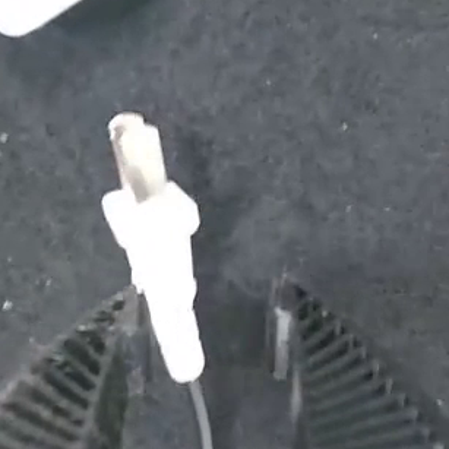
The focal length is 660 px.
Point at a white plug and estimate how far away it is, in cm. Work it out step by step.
Position in the image: (151, 231)
Endpoints: (128, 259), (196, 231)
Size in the image = √((196 − 128)² + (259 − 231)²) = 74 px
True size ≈ 1.3 cm
Depth = focal length × true size / size in the image = 660 × 1.3 / 74 = 11.6 cm
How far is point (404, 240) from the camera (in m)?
0.141
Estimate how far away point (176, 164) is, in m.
0.132
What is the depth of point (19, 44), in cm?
12.2
